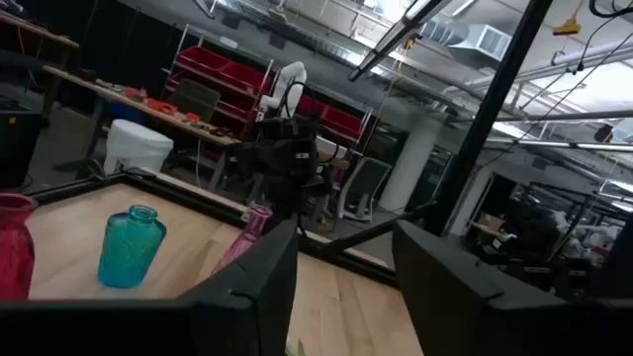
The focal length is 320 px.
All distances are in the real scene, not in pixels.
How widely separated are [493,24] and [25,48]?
475.7 cm

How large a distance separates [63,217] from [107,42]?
4023 mm

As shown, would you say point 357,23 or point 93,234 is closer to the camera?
point 93,234

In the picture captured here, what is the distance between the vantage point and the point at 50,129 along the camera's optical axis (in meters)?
3.301

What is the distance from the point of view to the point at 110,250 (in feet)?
1.286

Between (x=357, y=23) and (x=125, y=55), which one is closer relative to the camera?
(x=125, y=55)

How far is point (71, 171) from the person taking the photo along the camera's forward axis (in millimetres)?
2608

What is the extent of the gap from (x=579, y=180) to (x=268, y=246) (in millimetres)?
6186

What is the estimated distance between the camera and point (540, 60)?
10.440 feet

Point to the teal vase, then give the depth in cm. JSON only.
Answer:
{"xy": [129, 246], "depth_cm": 39.2}

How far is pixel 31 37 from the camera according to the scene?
309.0 cm

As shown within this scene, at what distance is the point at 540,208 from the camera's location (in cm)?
470.6

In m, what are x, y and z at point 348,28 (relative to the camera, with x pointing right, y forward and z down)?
(0.402, 4.260, -2.041)

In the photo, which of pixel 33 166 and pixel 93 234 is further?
pixel 33 166

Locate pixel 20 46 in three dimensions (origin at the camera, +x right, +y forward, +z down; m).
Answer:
(-2.900, 3.088, -1.303)

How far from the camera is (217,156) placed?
3.300 metres

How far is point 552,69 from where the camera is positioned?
3048 mm

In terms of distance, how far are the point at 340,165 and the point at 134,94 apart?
194.2 cm
